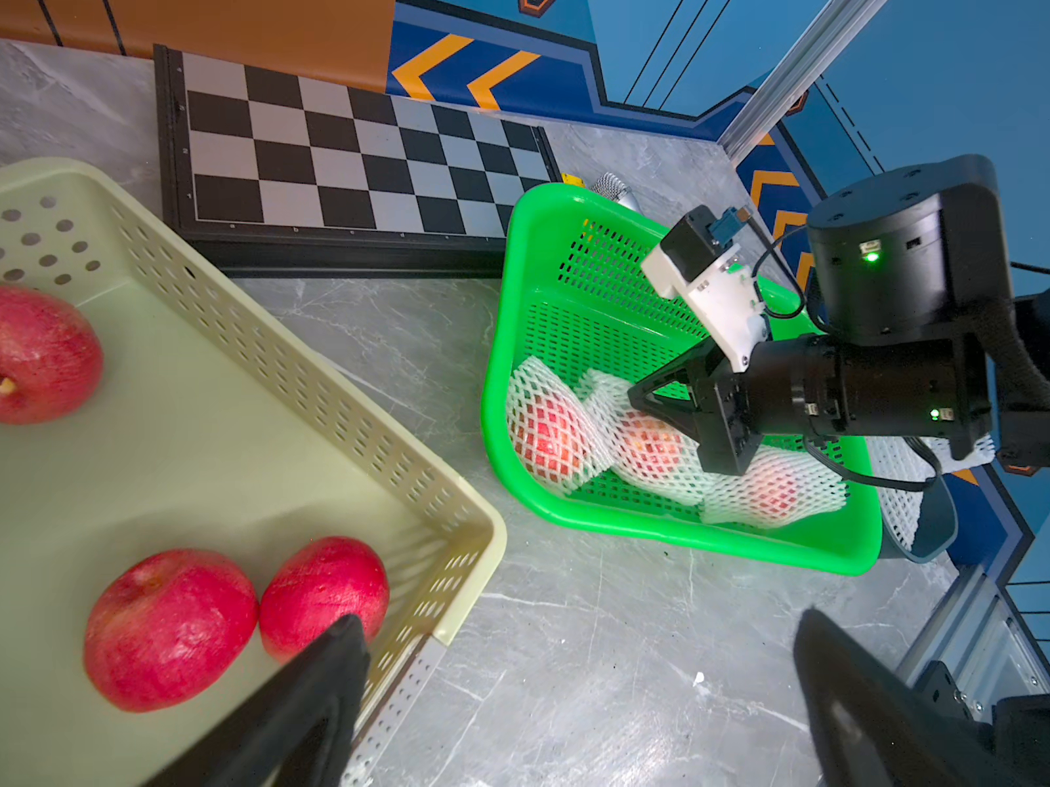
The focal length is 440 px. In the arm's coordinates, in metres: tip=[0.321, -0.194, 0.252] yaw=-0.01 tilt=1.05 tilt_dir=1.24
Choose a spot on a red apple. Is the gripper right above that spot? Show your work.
Red apple: pixel (171, 624)
Where the gripper would land: (435, 640)
Gap right in the image ≈ -0.108 m
Gap up in the image ≈ 0.006 m
Image right, in the arm's axes = (cos(yaw), sin(yaw)) = (cos(-0.01), sin(-0.01)) = (1.000, -0.010)
Image up, in the arm's axes = (-sin(yaw), cos(yaw)) = (0.010, 1.000)
Move = gap right × image right + gap up × image up = -0.108 × (1.000, -0.010) + 0.006 × (0.010, 1.000) = (-0.108, 0.007) m
New position = tip + move = (0.321, -0.194) + (-0.108, 0.007) = (0.213, -0.187) m
Length of the move = √((-0.108)² + 0.007²) = 0.108 m
Lined up (within 0.02 m)? 0.108 ≥ 0.02, so no
